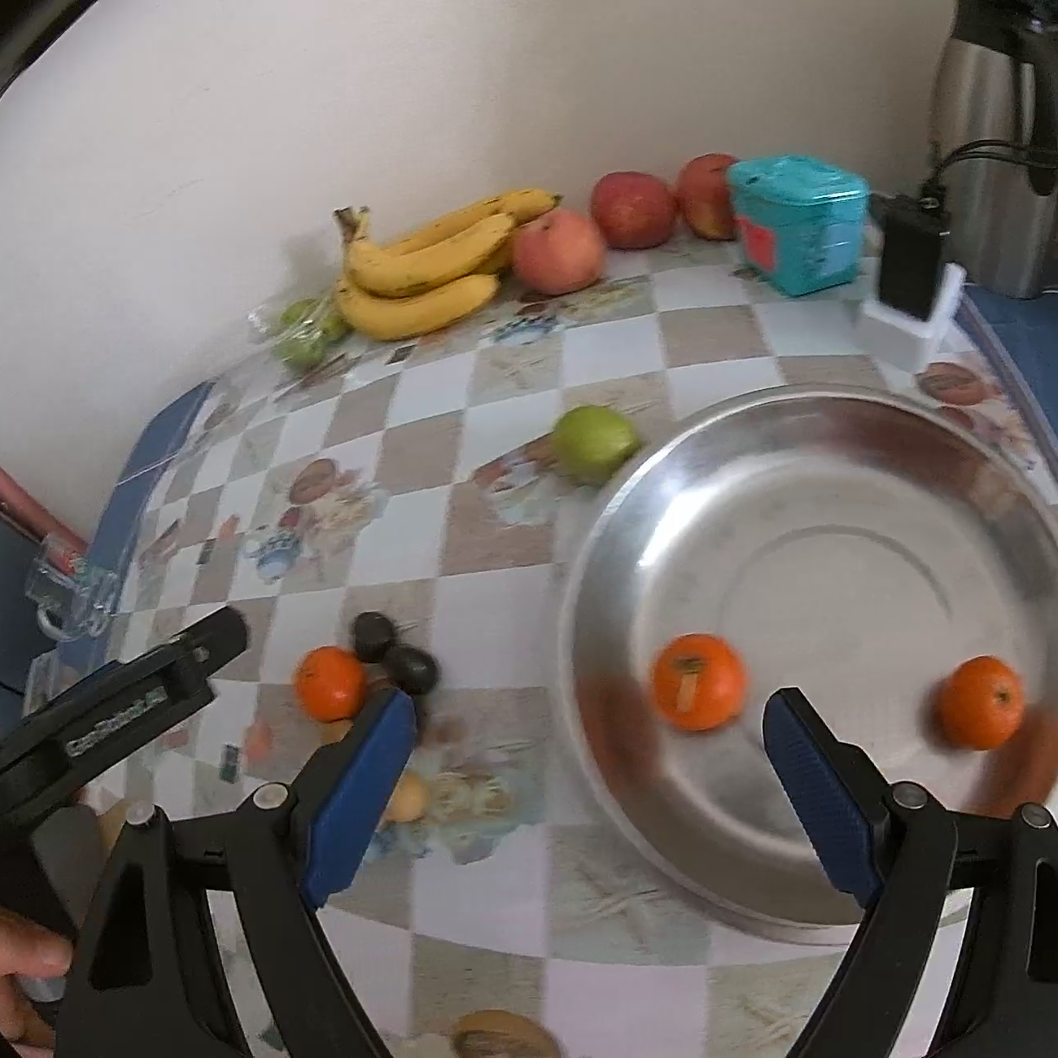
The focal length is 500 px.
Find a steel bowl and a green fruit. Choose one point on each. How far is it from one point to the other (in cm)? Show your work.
Steel bowl: at (833, 531), depth ≈ 21.1 cm
Green fruit: at (594, 439), depth ≈ 23.0 cm
Difference in the image plane ≈ 11.9 cm
Depth difference = 23.0 - 21.1 = 1.9 cm
Distance = √(difference in the image plane² + depth difference²) = √(11.9² + 1.9²) = 12.1 cm
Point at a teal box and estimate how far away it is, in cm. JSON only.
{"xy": [797, 207], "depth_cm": 22.6}
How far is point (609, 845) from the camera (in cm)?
17.6
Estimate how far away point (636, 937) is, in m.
0.154
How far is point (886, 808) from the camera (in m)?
0.066
